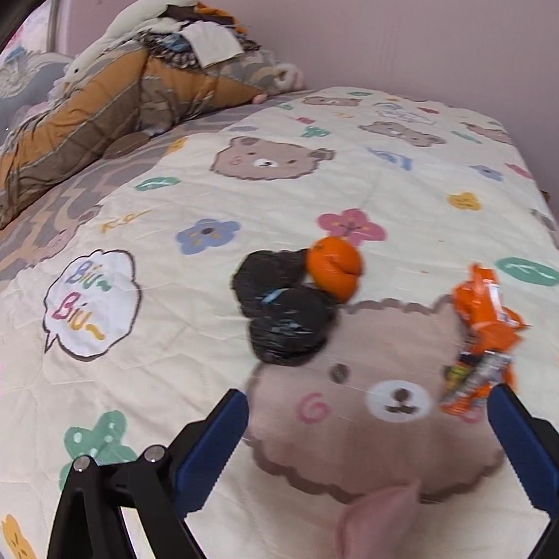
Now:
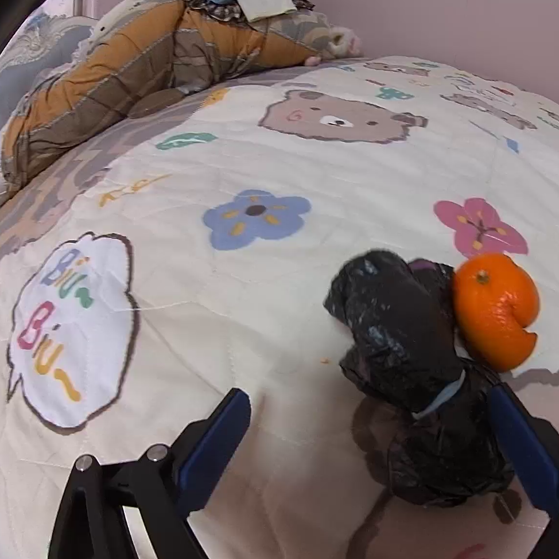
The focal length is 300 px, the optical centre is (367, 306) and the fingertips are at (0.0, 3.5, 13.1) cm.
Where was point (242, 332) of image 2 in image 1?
[200, 294]
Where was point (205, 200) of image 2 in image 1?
[176, 226]
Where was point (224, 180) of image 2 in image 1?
[187, 212]
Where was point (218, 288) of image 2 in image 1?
[186, 273]
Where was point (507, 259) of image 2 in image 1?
[337, 238]
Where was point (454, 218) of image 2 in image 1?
[330, 223]
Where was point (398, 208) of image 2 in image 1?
[293, 222]
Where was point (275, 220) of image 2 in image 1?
[218, 235]
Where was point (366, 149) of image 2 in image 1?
[280, 184]
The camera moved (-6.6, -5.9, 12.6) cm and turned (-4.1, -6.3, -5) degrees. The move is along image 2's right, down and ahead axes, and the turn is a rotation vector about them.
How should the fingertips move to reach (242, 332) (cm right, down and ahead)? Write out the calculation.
Same point in image 1: (200, 294)
Lens distortion: too large to triangulate
Estimated depth ≈ 14.8 cm
Right of the camera ≈ -6.6 cm
Down from the camera ≈ 1.4 cm
From the fingertips = (right, down, depth) - fingertips = (-6.6, 1.4, 14.8) - (0.0, 3.5, 13.1) = (-6.6, -2.1, 1.7) cm
Would the fingertips close on that exact spot? no
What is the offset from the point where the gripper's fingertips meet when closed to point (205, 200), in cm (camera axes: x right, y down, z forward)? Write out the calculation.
Same point in image 1: (176, 226)
Lens distortion: too large to triangulate
Estimated depth ≈ 21.1 cm
Right of the camera ≈ -13.4 cm
Down from the camera ≈ -8.9 cm
From the fingertips = (right, down, depth) - fingertips = (-13.4, -8.9, 21.1) - (0.0, 3.5, 13.1) = (-13.4, -12.4, 8.0) cm
Would the fingertips close on that exact spot? no
